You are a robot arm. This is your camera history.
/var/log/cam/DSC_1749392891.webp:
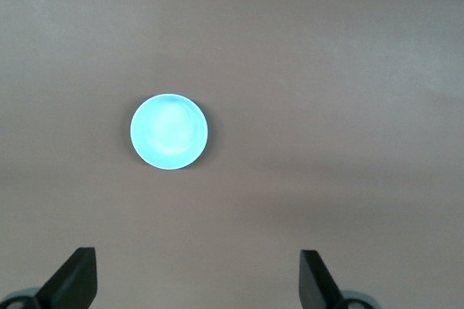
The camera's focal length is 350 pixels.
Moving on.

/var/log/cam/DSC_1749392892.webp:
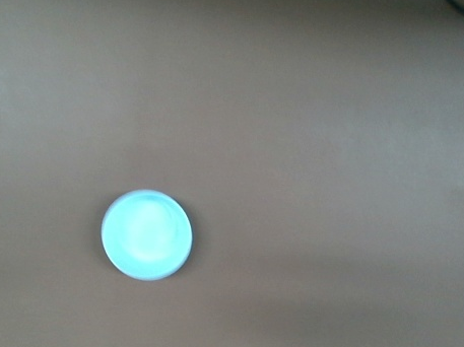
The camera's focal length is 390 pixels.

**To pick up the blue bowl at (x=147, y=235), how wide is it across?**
~0.125 m

